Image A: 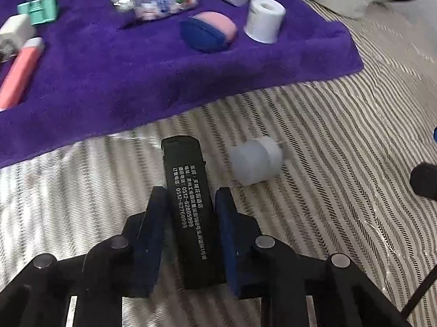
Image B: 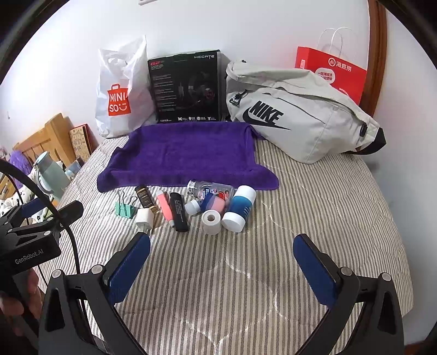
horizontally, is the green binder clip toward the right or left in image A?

left

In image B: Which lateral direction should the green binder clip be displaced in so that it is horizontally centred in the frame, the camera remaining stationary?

right

